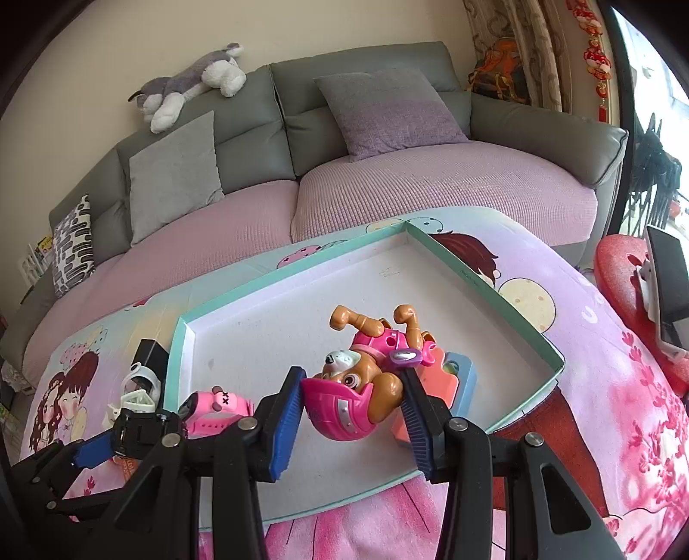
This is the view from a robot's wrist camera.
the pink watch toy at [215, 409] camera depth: 14.8 cm.
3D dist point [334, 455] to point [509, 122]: 103.4 cm.
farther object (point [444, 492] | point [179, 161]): Point [179, 161].
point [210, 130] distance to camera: 70.0 cm.
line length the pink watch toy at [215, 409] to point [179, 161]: 89.7 cm.
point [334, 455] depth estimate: 15.7 cm.
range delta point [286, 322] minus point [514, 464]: 19.9 cm.
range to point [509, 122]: 62.8 cm.
